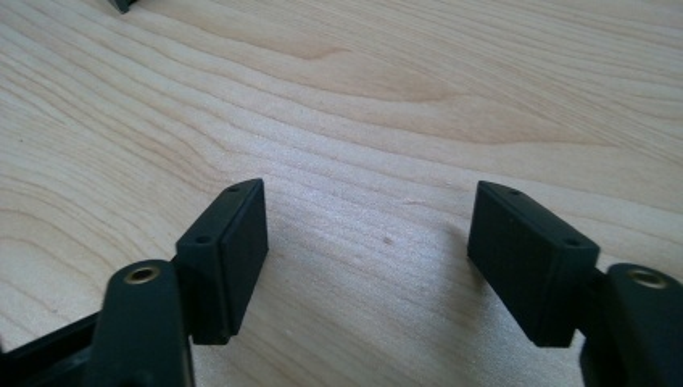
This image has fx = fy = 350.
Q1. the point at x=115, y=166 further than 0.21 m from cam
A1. no

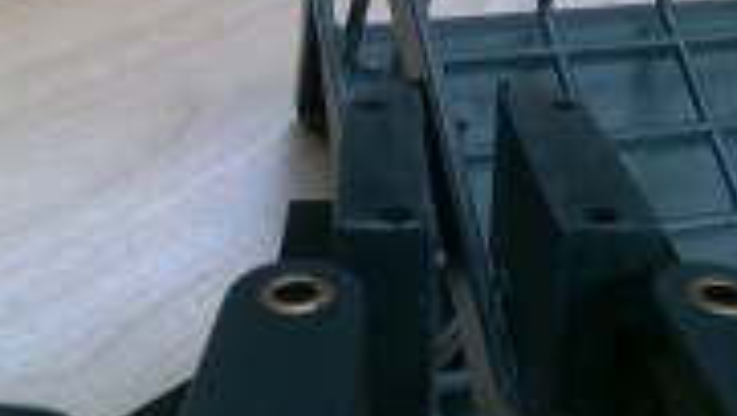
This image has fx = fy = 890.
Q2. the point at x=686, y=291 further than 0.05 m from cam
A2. yes

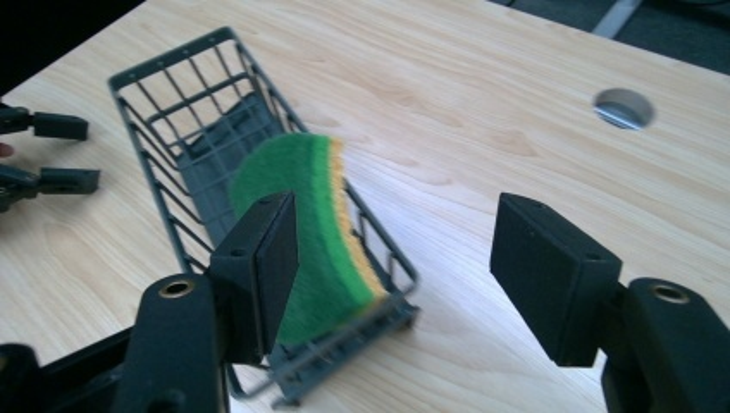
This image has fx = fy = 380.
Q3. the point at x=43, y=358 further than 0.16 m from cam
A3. yes

